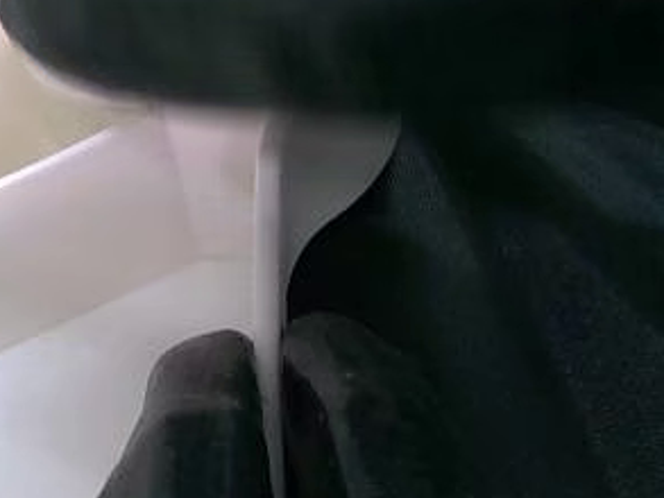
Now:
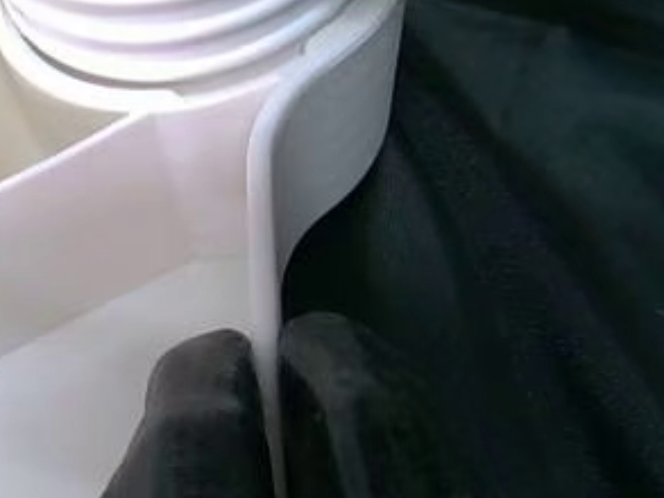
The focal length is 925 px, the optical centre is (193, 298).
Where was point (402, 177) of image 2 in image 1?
[415, 188]
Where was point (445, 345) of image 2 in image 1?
[452, 356]
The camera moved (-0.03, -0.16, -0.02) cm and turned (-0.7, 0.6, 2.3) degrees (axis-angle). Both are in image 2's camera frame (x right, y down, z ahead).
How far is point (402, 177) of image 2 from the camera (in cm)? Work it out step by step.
Same point in image 1: (415, 188)
Lens distortion: small
With the camera's turn undone = (415, 188) rotated by (0.7, -0.6, -2.3) degrees = (400, 168)
Shift in y = 168 - 177 = -9 px, too small to triangulate
Depth by eye ~ 15.1 cm
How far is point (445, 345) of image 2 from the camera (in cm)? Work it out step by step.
Same point in image 1: (452, 356)
Lens distortion: small
With the camera's turn undone = (452, 356) rotated by (0.7, -0.6, -2.3) degrees = (443, 334)
Shift in y = 334 - 345 = -11 px
Pixels from centre = 334 - 298 = 36 px
Depth = (focal length * move down - pixels from centre * move ahead) / shift = (925 * (-0.16) - 36 * (-0.02)) / (-11) = (-148 - (-0.72)) / (-11) = -147.28 / (-11) = 13.4 cm
